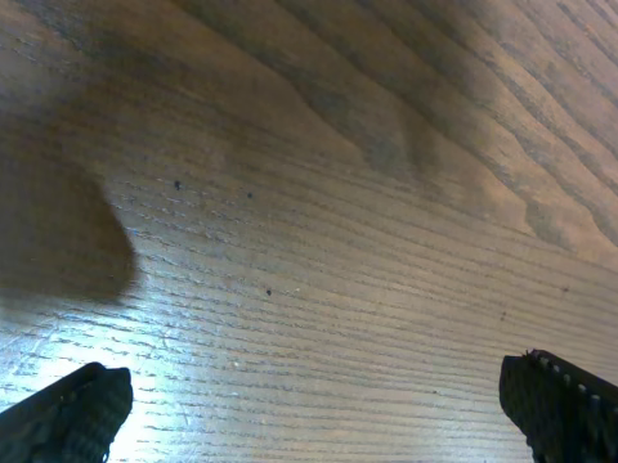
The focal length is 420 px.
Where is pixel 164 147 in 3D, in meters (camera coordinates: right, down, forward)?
(-0.037, -0.021, 0.107)

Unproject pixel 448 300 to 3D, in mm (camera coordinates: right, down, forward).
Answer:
(54, 27, 162)

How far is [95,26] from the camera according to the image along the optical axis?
0.094 metres

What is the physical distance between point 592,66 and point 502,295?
9.6 cm

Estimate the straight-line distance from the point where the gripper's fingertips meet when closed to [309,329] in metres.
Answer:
0.045

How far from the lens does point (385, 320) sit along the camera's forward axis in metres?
0.152

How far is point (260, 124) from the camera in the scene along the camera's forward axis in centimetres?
11.5

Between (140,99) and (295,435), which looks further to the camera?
(295,435)

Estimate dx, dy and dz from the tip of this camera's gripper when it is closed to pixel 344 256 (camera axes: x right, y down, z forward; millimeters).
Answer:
(12, -26, 42)

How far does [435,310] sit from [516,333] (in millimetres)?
52

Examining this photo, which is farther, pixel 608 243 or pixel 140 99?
pixel 608 243

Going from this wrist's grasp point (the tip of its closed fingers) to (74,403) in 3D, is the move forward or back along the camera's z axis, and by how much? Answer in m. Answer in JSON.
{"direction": "back", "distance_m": 0.019}

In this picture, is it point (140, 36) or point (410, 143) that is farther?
point (410, 143)

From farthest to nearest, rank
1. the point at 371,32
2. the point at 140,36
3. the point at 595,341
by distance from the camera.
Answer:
the point at 595,341 → the point at 371,32 → the point at 140,36

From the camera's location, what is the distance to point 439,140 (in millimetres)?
140

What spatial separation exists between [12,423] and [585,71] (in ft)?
0.655

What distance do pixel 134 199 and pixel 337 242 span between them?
6.2 cm

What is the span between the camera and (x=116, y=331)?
0.115 meters

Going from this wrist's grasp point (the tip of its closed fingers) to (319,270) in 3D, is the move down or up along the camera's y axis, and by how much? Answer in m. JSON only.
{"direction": "up", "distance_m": 0.021}

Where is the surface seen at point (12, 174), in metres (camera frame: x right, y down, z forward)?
(-0.068, -0.013, 0.096)

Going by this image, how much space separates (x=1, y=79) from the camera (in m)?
0.090

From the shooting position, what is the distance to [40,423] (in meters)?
0.067

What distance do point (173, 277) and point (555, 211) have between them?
153mm

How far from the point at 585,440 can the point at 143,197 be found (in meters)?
0.107

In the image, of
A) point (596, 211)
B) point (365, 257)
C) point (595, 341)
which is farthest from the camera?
point (595, 341)

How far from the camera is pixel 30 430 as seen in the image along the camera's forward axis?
65mm

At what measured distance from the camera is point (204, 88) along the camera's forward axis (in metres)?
0.107
